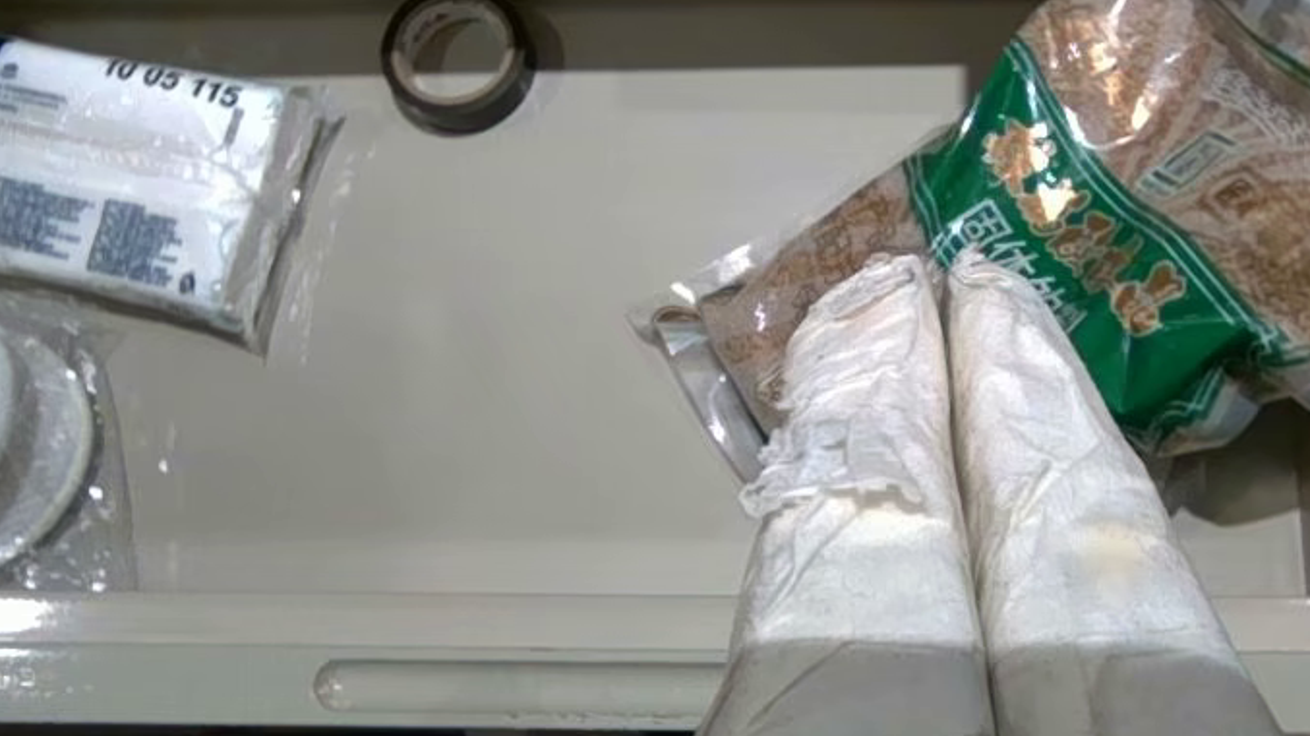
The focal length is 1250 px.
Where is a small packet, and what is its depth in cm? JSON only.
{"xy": [37, 161], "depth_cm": 48.9}
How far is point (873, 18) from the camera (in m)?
0.534
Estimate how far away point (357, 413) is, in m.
0.507
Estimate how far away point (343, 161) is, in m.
0.529
